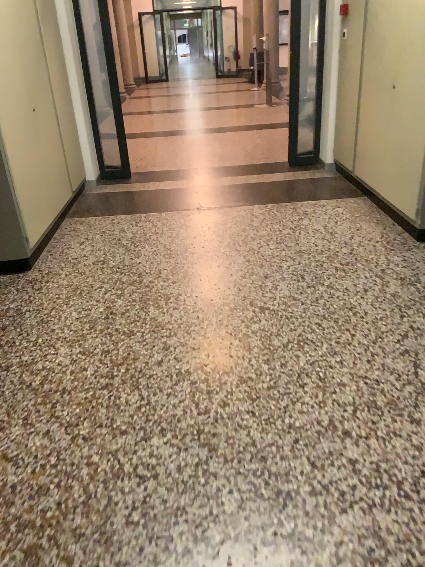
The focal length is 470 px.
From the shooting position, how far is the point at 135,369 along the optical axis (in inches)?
86.5

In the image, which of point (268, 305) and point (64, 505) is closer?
point (64, 505)

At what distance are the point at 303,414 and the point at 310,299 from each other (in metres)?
0.92

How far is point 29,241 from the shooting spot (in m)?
3.16

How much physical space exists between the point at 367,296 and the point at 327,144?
9.01ft

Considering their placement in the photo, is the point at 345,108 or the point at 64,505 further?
the point at 345,108

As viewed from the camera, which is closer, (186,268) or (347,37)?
(186,268)

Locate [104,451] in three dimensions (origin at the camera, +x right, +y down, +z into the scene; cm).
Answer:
(-40, 65, 176)

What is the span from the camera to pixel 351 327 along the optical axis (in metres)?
2.39

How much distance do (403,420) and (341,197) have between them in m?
2.78

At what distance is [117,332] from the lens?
8.14 ft

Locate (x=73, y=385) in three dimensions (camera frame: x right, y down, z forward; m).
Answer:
(-0.62, 0.49, 2.12)

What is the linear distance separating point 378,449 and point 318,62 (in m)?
4.27

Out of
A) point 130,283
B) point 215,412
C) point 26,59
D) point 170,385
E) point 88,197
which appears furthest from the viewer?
point 88,197

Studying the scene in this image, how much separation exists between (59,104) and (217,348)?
2.92 meters

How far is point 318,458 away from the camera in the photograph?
5.50ft

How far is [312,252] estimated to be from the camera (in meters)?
3.22

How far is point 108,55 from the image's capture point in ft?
15.6

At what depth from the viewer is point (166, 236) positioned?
363cm

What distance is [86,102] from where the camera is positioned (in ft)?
16.0

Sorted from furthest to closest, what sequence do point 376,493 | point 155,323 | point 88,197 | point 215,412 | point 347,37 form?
1. point 88,197
2. point 347,37
3. point 155,323
4. point 215,412
5. point 376,493

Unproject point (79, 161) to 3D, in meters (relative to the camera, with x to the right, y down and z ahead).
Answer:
(-1.31, -1.15, 4.68)

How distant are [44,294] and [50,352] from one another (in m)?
0.65
